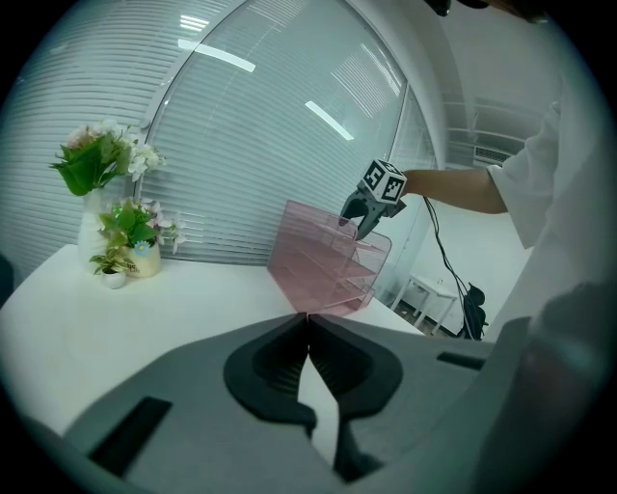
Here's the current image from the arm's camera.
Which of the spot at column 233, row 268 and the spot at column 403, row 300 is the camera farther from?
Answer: the spot at column 403, row 300
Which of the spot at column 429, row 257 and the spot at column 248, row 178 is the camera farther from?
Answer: the spot at column 429, row 257
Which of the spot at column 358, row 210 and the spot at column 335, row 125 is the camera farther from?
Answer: the spot at column 335, row 125
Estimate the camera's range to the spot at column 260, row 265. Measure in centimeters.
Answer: ~58.5 centimeters
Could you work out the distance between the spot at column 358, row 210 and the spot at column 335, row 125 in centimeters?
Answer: ~46.1 centimeters
